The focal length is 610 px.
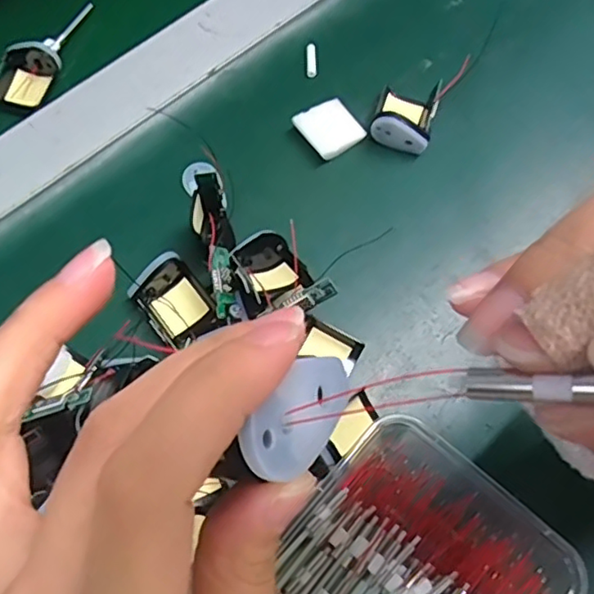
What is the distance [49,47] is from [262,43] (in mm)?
140

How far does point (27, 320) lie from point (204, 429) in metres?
0.044

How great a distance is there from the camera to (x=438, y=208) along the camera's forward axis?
388 mm

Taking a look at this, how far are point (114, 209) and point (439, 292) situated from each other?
0.203 meters

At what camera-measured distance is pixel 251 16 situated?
42.8cm

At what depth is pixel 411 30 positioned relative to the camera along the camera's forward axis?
1.426 feet

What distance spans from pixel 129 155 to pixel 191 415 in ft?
1.024

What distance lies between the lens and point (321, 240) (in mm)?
373

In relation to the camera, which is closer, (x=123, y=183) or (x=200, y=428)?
(x=200, y=428)

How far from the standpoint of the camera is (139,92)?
39.7 cm

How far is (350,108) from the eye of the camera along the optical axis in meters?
0.400

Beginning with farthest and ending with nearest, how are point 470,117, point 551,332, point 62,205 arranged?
point 470,117, point 62,205, point 551,332

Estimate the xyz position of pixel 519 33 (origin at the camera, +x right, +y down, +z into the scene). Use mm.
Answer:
(155, -183, 444)

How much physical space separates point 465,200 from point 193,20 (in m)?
0.218

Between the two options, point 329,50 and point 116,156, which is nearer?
point 116,156

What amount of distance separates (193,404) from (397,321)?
0.266m

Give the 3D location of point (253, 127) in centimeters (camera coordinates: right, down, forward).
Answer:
(-2.9, -11.0, 40.2)

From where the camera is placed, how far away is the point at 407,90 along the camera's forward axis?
1.350ft

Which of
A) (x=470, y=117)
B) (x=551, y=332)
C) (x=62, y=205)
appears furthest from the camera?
(x=470, y=117)

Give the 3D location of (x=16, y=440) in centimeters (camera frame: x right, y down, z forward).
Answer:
(-5.5, 2.8, 11.5)

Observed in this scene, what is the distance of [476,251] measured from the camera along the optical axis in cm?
37.6

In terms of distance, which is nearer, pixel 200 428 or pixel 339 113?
pixel 200 428

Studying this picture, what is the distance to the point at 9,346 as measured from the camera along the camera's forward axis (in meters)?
0.112
